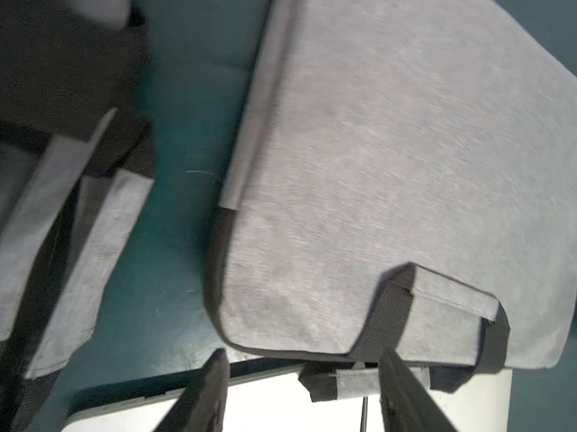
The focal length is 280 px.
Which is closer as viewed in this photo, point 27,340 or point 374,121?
point 27,340

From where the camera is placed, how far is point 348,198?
0.596 ft

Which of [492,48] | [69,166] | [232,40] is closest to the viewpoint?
[69,166]

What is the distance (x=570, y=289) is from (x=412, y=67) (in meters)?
0.297

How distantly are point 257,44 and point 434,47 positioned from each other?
12.6 centimetres

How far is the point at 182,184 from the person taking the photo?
0.593 ft

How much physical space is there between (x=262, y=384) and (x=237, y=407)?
2.1 centimetres

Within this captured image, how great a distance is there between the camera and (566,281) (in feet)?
0.933

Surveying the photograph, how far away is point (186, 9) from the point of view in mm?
170

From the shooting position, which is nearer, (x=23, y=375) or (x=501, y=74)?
(x=23, y=375)

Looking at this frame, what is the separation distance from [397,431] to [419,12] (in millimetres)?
225

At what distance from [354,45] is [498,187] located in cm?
17.0

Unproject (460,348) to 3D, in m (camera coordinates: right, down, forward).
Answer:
(0.149, 0.107, 0.237)

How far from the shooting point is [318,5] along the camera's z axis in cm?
16.5

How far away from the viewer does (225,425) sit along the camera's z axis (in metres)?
0.205

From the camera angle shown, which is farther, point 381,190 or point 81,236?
point 381,190

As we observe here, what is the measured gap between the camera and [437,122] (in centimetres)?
20.2

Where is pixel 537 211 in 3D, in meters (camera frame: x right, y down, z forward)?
(0.237, -0.004, 0.254)

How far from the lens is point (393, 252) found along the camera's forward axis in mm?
200

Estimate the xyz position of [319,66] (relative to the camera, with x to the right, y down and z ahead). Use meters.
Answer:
(0.019, -0.084, 0.166)

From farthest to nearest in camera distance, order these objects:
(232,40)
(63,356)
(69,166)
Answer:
(232,40), (63,356), (69,166)

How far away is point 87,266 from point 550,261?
385mm

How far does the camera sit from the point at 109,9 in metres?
0.132
